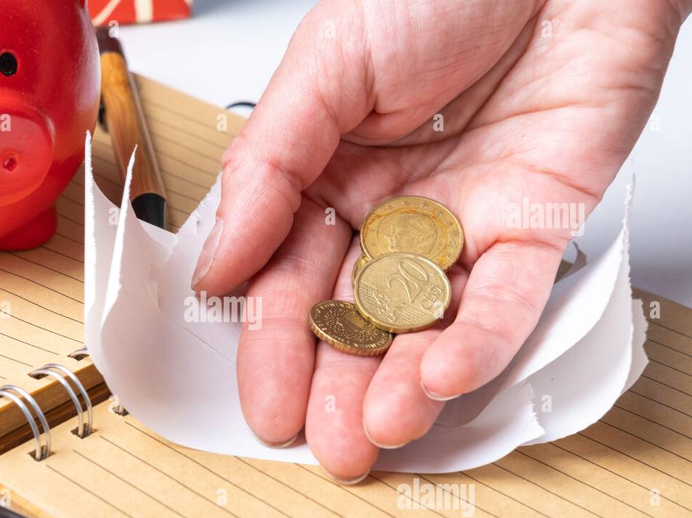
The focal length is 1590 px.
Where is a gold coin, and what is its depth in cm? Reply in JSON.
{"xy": [413, 230], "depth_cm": 38.8}
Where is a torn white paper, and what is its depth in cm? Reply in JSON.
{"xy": [205, 352], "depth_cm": 36.1}
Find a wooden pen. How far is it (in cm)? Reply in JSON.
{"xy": [130, 132], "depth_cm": 46.2}
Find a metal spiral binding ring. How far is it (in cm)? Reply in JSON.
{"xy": [19, 402], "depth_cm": 33.9}
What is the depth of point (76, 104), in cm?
37.7
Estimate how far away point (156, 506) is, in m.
0.321
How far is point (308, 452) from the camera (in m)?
0.338
